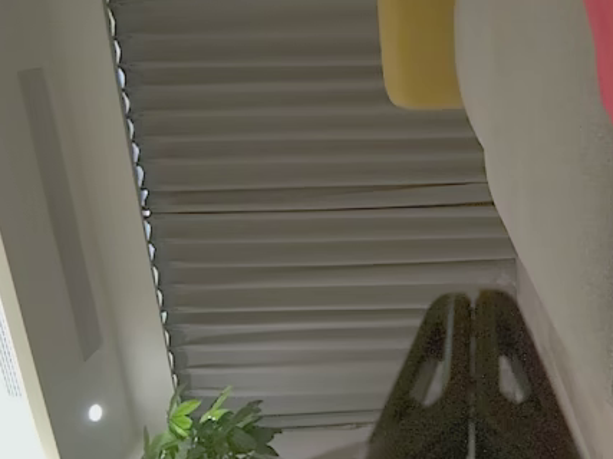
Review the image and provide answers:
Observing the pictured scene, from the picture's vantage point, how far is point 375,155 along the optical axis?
12.443 feet

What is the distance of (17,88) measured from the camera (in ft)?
11.586

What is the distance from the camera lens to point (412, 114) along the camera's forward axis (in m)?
3.696

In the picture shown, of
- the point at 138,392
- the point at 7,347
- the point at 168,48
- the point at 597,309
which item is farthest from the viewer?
the point at 138,392

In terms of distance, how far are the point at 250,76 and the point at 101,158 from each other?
35.13 inches

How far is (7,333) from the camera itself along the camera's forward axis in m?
3.218

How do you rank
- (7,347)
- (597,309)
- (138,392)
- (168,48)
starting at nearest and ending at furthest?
(597,309) → (7,347) → (168,48) → (138,392)

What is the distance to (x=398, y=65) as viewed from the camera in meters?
2.839

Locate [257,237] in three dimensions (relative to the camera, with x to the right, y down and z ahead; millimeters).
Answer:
(-252, 46, 4044)

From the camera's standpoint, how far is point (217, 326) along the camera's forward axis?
4.244 m

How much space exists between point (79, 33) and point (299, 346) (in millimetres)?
1984

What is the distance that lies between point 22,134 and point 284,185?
1220 mm

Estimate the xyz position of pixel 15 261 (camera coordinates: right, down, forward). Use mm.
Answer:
(-1242, 147, 3430)

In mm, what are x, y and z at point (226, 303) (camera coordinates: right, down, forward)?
(-436, 422, 4190)

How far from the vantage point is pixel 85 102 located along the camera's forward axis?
12.847 feet

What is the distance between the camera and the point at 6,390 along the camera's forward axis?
3.260 metres

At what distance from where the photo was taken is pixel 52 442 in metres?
3.460

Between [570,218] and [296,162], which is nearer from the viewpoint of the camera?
[570,218]

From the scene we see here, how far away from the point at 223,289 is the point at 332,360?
0.746 m

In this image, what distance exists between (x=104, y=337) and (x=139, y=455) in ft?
2.399

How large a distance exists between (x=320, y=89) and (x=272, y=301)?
4.047 ft
